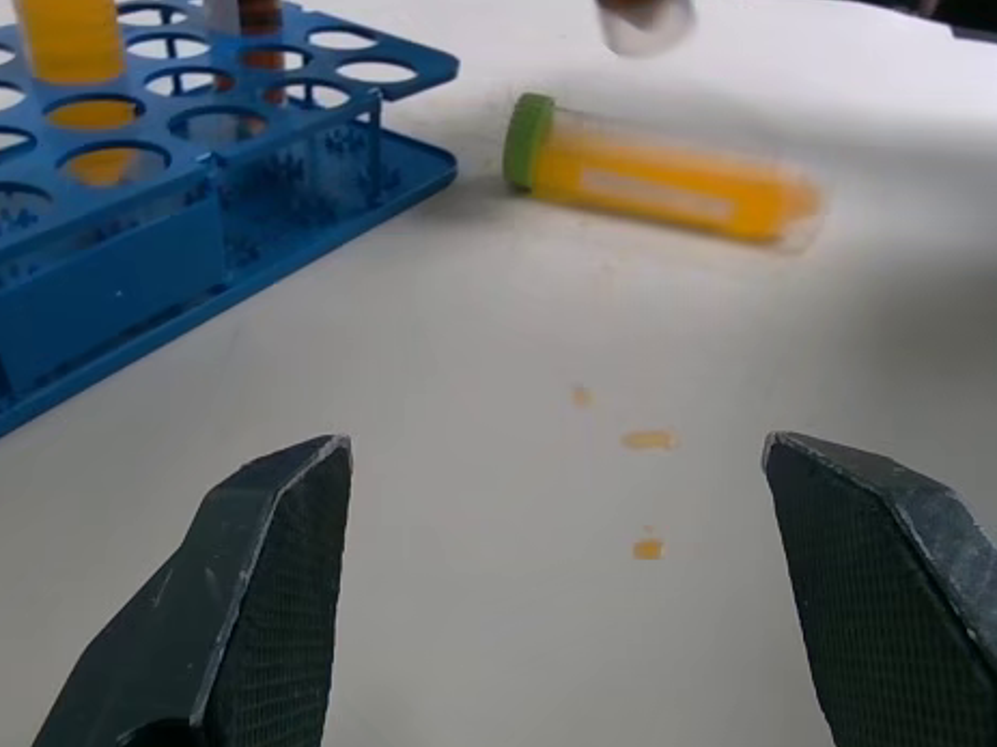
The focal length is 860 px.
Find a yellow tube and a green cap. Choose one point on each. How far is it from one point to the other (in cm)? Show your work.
Yellow tube: pixel (563, 156), depth ≈ 30.9 cm
Green cap: pixel (530, 119), depth ≈ 30.8 cm
Offset across the image ≈ 1.7 cm
Depth offset = 30.9 - 30.8 = 0.1 cm
Straight-line distance = √(offset across the image² + depth offset²) = √(1.7² + 0.1²) = 1.7 cm
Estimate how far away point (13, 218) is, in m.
0.197
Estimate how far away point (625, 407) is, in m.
0.224
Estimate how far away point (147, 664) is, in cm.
6.2
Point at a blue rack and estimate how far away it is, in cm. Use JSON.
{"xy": [41, 252], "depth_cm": 19.3}
